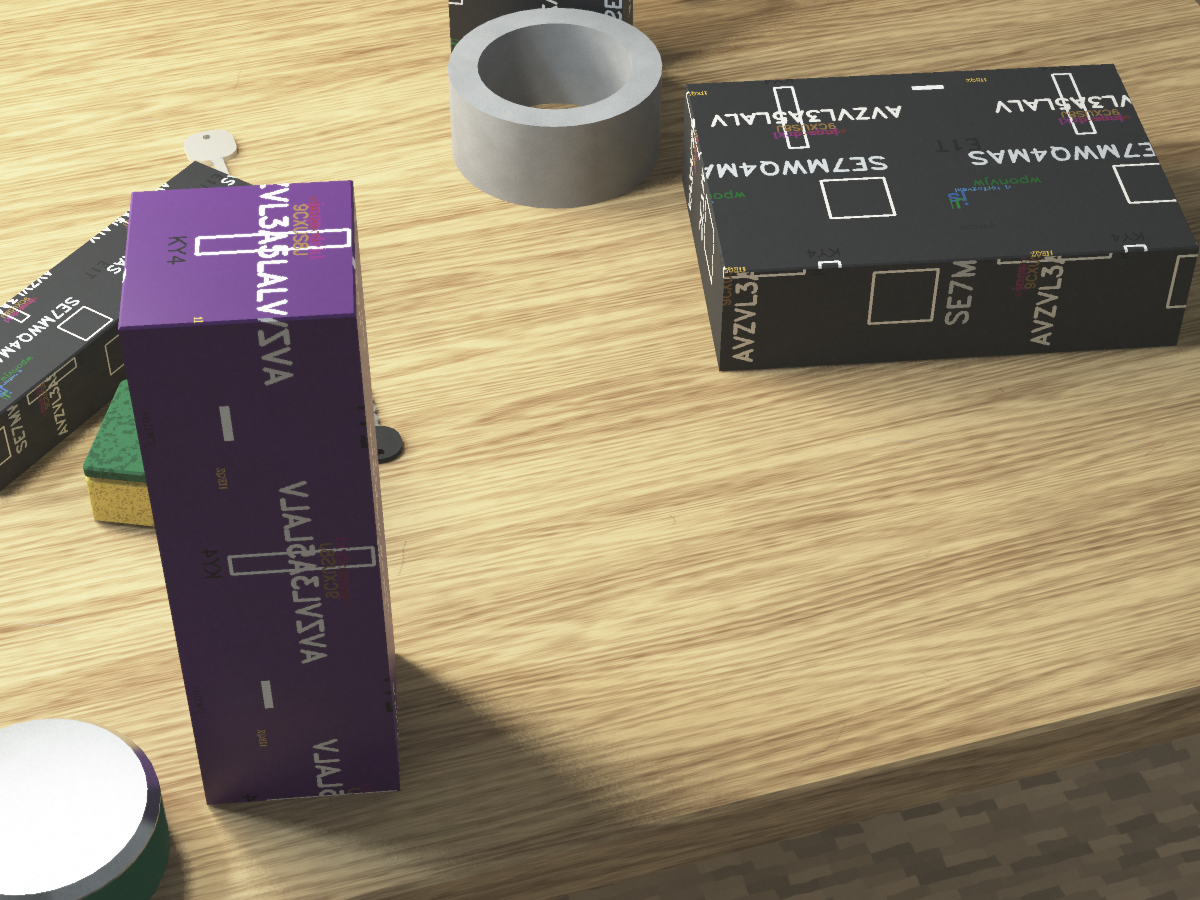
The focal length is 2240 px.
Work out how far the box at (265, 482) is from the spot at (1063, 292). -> Approximately 42.1 cm
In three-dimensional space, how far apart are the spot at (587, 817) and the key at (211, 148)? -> Approximately 45.7 cm
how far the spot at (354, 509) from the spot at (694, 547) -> Approximately 22.8 cm
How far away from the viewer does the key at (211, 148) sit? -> Approximately 112.1 cm
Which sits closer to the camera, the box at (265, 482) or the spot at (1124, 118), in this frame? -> The box at (265, 482)
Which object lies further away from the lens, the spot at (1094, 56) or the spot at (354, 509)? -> The spot at (1094, 56)
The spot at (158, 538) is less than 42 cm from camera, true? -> Nope
